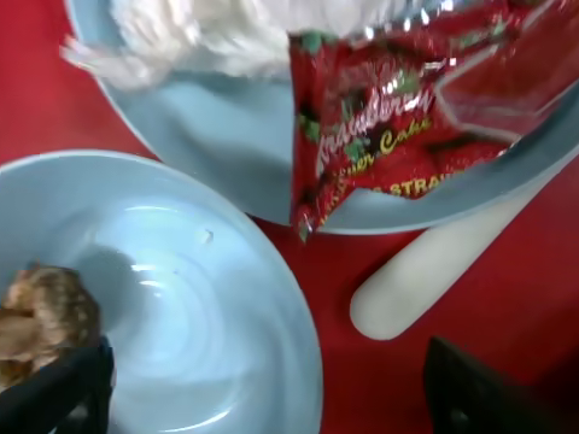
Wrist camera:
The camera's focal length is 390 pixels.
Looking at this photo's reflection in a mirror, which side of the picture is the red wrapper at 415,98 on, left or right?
left
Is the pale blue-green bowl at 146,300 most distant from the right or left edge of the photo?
right
